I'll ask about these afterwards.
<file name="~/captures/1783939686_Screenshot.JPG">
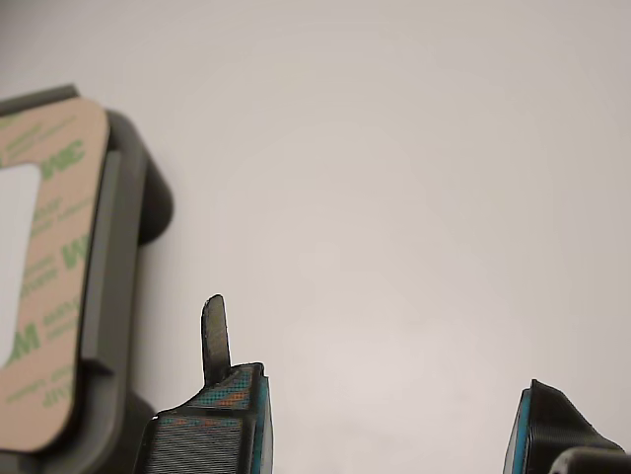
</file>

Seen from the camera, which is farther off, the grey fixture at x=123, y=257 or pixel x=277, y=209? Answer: pixel x=277, y=209
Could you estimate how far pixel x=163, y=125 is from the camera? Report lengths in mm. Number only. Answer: 349
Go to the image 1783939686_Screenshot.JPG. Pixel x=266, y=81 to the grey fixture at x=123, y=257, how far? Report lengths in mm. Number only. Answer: 139
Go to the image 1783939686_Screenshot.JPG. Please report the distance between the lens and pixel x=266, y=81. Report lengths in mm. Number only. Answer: 352
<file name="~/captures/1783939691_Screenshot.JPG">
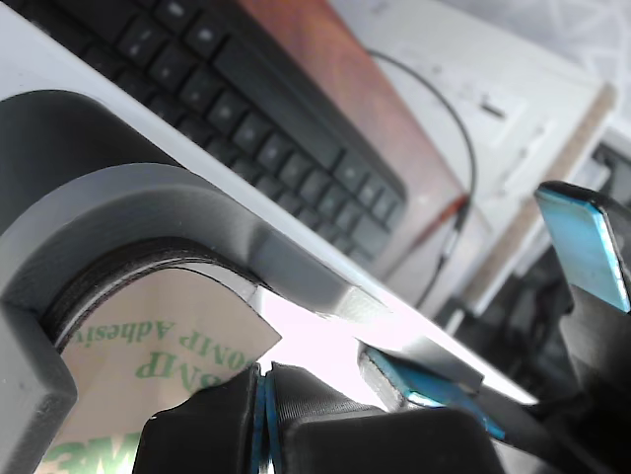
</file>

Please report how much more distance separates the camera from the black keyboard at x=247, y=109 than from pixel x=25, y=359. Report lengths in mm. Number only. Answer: 455
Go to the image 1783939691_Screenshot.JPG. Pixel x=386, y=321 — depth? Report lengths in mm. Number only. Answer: 126
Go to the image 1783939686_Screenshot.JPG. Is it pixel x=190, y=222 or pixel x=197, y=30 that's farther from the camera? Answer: pixel x=197, y=30
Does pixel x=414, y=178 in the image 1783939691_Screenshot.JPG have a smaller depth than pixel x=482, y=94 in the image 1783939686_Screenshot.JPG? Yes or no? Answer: no
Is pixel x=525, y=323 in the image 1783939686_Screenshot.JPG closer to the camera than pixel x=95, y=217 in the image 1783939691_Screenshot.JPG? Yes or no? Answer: no
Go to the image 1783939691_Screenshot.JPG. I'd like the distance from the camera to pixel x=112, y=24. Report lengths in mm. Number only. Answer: 406
